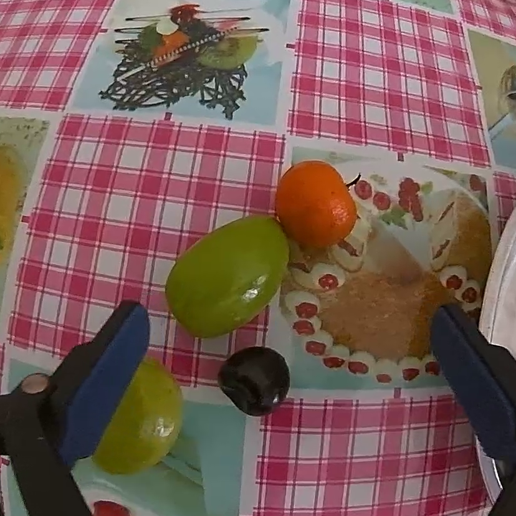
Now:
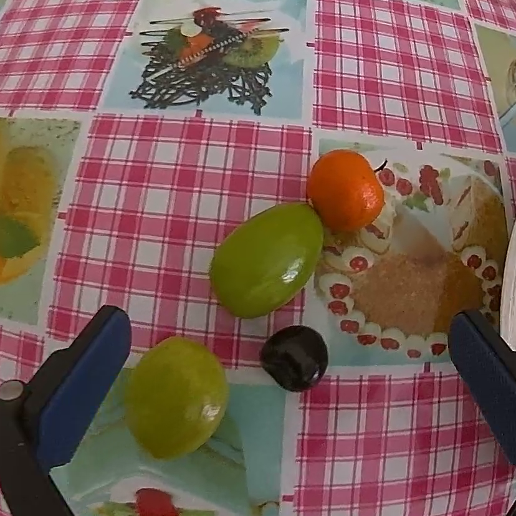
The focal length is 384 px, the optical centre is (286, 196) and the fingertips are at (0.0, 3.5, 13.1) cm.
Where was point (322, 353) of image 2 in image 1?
[283, 376]
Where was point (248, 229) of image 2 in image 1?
[210, 243]
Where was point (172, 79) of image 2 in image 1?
[144, 79]
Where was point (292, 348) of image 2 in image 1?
[251, 370]
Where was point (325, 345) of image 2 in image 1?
[287, 368]
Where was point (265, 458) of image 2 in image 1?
[224, 479]
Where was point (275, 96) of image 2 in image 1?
[249, 99]
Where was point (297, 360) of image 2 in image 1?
[256, 383]
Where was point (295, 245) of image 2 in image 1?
[256, 264]
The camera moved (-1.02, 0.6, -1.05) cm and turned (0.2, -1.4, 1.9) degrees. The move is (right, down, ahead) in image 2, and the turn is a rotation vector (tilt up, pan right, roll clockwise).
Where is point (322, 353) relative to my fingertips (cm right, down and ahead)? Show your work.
Match in image 1: (283, 376)
Lens distortion: too large to triangulate
Depth ≈ 14.5 cm
Right of the camera ≈ 1.5 cm
Down from the camera ≈ 6.3 cm
Offset = (right, down, depth) - fingertips = (1.5, 6.3, 14.5) - (0.0, 3.5, 13.1) = (1.5, 2.8, 1.4) cm
Between the fingers? no
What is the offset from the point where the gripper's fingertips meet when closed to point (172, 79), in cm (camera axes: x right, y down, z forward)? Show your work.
Match in image 1: (144, 79)
Lens distortion: too large to triangulate
Depth ≈ 20.5 cm
Right of the camera ≈ -6.5 cm
Down from the camera ≈ -6.7 cm
Offset = (right, down, depth) - fingertips = (-6.5, -6.7, 20.5) - (0.0, 3.5, 13.1) = (-6.5, -10.2, 7.4) cm
Between the fingers? no
